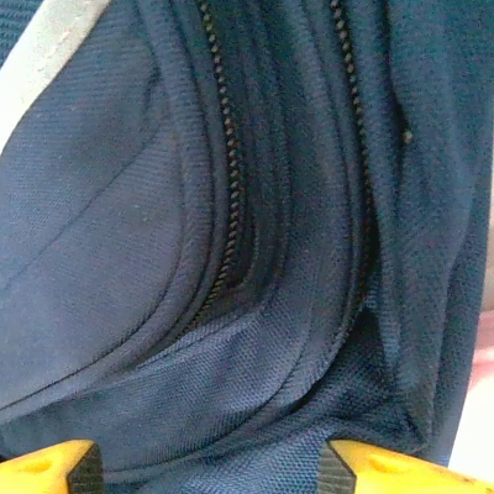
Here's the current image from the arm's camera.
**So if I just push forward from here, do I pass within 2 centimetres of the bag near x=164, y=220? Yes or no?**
no

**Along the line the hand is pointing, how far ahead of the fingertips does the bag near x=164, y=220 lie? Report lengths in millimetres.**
roughly 19 millimetres

